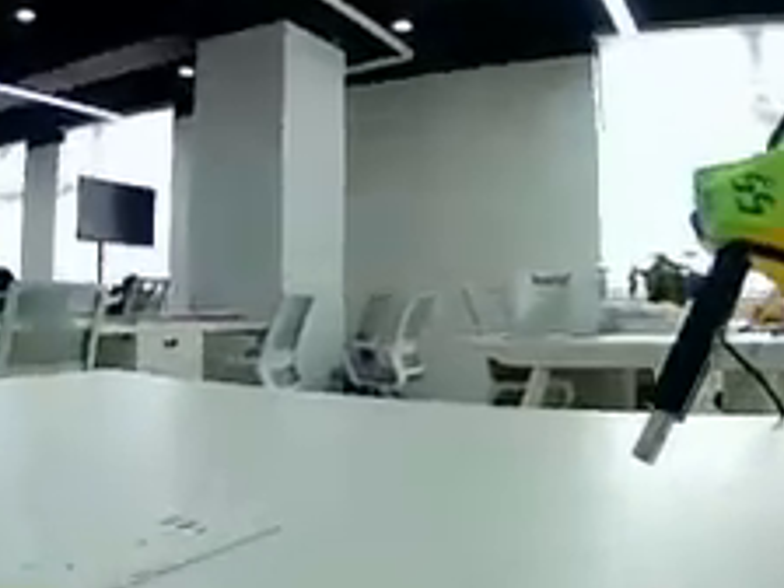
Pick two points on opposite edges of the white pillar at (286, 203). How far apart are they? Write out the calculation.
Actual size: about 96.5 cm
Edges: (190, 203), (344, 203)
Size in the image = 344 - 190 = 154 px
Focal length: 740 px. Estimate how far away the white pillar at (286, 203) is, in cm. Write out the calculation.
Depth = focal length * actual size / size in the image = 740 * 96.5 / 154 = 463.7 cm
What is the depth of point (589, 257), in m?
4.71
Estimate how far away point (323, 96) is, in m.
4.66
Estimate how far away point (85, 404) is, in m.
0.74
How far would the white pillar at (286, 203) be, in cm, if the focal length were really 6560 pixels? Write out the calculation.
Depth = focal length * actual size / size in the image = 6560 * 96.5 / 154 = 4110.6 cm
